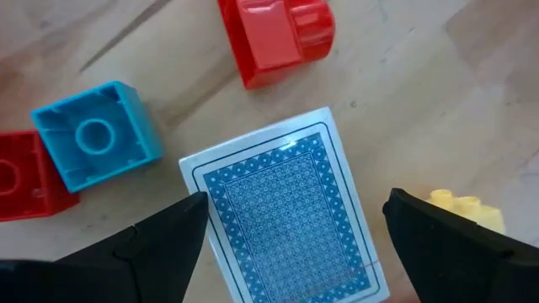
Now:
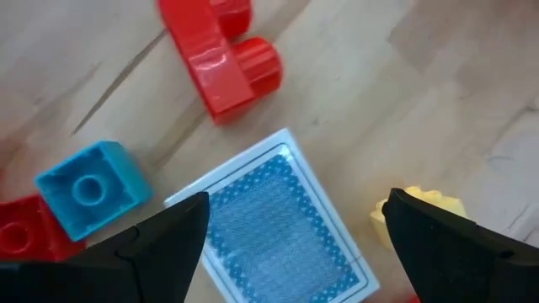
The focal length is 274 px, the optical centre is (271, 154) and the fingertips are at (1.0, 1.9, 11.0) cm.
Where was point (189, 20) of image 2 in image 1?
out of view
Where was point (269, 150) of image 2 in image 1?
[306, 127]
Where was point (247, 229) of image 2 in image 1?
[264, 210]
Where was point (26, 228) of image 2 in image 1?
[15, 168]
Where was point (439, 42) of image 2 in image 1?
[496, 40]
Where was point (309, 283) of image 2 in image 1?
[318, 279]
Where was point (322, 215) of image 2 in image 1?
[346, 209]
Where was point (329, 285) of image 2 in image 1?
[338, 285]
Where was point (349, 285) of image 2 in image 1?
[359, 289]
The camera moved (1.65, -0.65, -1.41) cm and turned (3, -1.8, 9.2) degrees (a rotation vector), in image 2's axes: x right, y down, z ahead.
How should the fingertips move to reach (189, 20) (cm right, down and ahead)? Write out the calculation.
In image 1: out of view, so can't triangulate
Depth ≈ 10.9 cm
Right of the camera = (x - centre x) × depth / focal length = (189 - 271) × 10.9 / 274 = -3.3 cm
Down from the camera = (y - centre y) × depth / focal length = (20 - 154) × 10.9 / 274 = -5.3 cm
From the fingertips = (right, down, depth) - fingertips = (-3.3, -5.3, 10.9) - (1.0, 1.9, 11.0) = (-4.3, -7.2, -0.1) cm
If I closed now, would that point be between the fingertips? no
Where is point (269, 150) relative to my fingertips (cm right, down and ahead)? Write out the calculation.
In image 1: (306, 127)
Lens distortion: small
Corrected for the turn = (306, 127) rotated by (-3, 1.8, -9.2) degrees = (311, 135)
Disparity in x = 311 - 269 = 42 px
Pixels from centre = 311 - 271 = 40 px
Depth = (focal length × move right - pixels from centre × move ahead) / disparity = (274 × 1.65 - 40 × (-1.41)) / 42 = (452.1 - (-56.4)) / 42 = 508.5 / 42 = 12.1 cm
Right of the camera = (x - centre x) × depth / focal length = (269 - 271) × 12.1 / 274 = -0.1 cm
Down from the camera = (y - centre y) × depth / focal length = (150 - 154) × 12.1 / 274 = -0.2 cm
From the fingertips = (right, down, depth) - fingertips = (-0.1, -0.2, 12.1) - (1.0, 1.9, 11.0) = (-1.1, -2.1, 1.1) cm
If I closed now, would that point be between the fingertips? no
